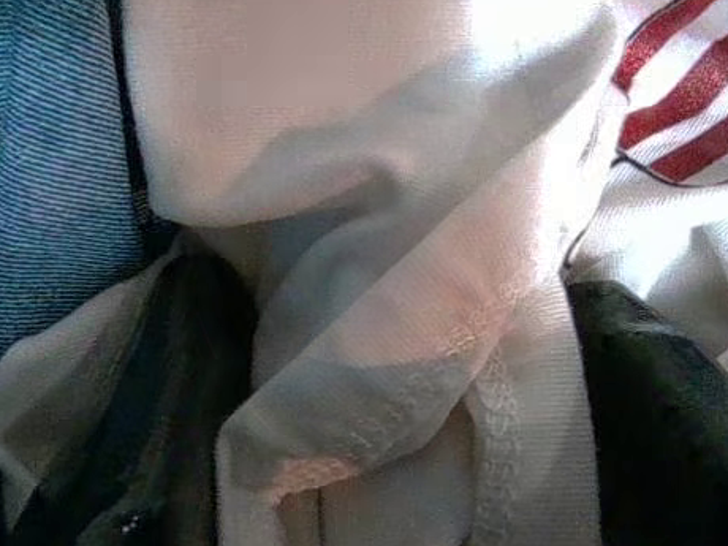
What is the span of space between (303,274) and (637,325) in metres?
0.039

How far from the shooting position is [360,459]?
67mm

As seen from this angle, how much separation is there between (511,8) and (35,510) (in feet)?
0.237

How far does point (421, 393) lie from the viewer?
67mm

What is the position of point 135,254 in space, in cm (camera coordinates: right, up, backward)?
(-3.0, 0.3, -8.5)

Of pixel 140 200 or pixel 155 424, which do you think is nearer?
pixel 155 424

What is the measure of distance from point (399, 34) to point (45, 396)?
61mm

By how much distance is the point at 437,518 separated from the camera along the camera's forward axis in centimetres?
6.8

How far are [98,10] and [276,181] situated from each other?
2.8 centimetres

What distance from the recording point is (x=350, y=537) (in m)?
0.071

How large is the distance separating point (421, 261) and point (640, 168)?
0.047m

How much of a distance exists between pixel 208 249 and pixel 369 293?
0.028m

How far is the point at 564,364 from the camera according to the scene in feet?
0.223

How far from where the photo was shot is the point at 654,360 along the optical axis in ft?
0.224

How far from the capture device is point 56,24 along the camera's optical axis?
0.240 ft

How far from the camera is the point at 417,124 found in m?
0.072

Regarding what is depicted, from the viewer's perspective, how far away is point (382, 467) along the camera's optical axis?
0.232 ft

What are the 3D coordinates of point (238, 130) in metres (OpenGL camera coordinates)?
(-0.015, 0.017, -0.077)

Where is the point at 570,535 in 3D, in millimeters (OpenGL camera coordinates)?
(21, -27, -65)
